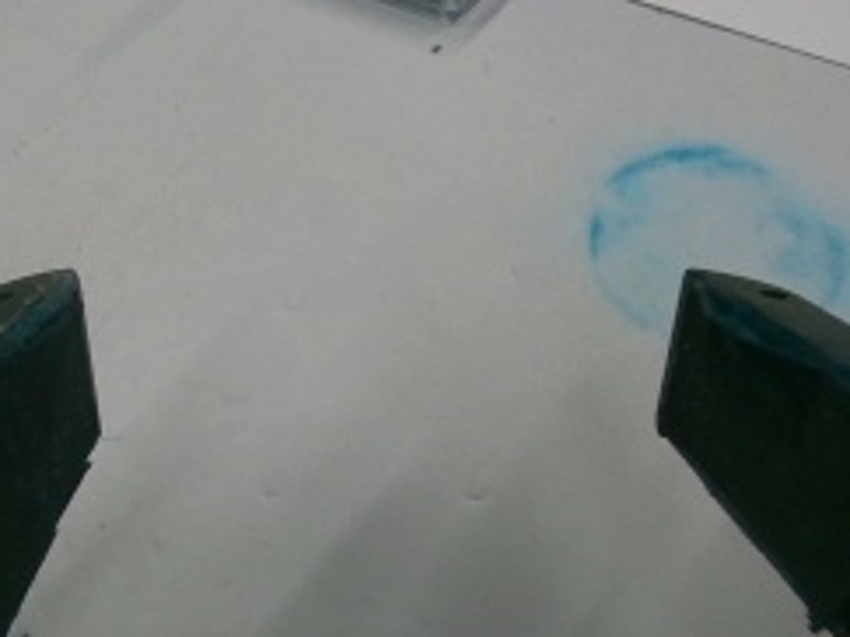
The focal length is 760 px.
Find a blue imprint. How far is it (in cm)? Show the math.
Location: (697, 211)
Edges: (593, 252), (817, 213)
Span in pixels = sqrt((817 - 593)^2 + (252 - 213)^2) = 227 px
Actual span ≈ 4.3 cm
Distance = focal length * actual span / span in pixels = 760 * 4.3 / 227 = 14.4 cm
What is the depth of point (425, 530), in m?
0.13
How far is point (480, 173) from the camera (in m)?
0.17
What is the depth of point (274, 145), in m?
0.18
